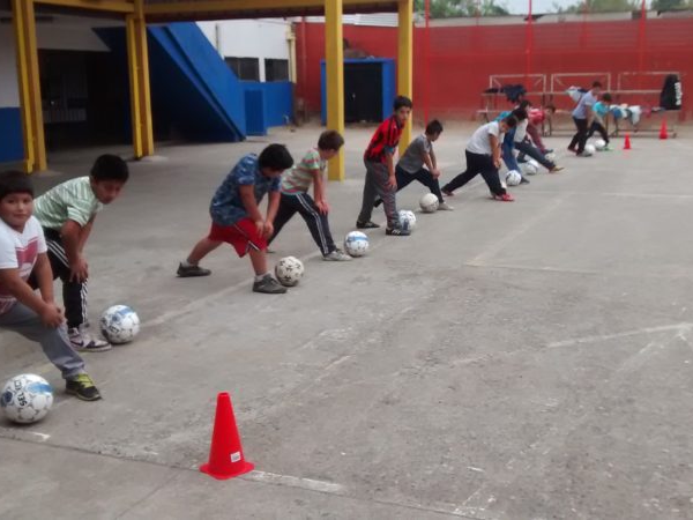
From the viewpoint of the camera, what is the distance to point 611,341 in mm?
5890

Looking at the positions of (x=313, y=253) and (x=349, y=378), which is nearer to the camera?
(x=349, y=378)

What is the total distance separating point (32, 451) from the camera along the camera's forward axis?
4.30m

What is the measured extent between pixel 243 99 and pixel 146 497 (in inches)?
858

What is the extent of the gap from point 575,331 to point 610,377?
999mm

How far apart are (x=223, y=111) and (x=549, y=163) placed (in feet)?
36.4

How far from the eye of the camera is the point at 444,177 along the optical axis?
1589 centimetres

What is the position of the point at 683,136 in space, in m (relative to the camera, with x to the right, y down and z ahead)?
(10.41, -3.80, 24.83)

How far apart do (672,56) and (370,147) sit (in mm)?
20282

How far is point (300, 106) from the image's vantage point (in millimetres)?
32111

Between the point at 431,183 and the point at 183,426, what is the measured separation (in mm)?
7762

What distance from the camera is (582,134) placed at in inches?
759

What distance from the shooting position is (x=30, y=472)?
160 inches

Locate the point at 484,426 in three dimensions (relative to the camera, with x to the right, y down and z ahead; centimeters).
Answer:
(76, 92, 448)

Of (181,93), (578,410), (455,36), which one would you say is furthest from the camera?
(455,36)

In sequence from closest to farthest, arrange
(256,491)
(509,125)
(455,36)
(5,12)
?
(256,491) < (509,125) < (5,12) < (455,36)

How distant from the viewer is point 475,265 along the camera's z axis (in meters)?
8.44

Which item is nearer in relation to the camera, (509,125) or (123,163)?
(123,163)

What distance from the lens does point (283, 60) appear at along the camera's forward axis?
32.8 meters

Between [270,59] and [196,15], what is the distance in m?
13.7

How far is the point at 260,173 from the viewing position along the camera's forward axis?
7.44m

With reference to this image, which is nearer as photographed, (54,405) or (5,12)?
(54,405)

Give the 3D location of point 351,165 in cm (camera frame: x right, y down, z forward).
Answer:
(12, -211, 1827)
